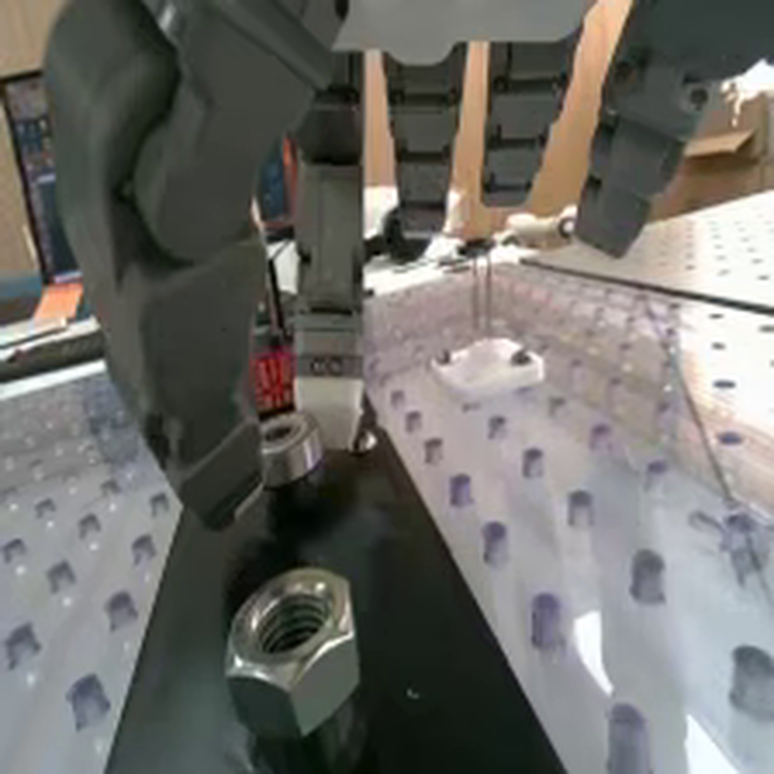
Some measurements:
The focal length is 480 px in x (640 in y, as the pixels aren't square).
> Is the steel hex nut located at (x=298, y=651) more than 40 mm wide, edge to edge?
No
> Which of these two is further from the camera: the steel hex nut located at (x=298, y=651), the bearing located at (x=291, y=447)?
bearing
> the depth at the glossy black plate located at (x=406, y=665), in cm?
8.3
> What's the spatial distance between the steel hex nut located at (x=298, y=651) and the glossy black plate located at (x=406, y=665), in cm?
2.6
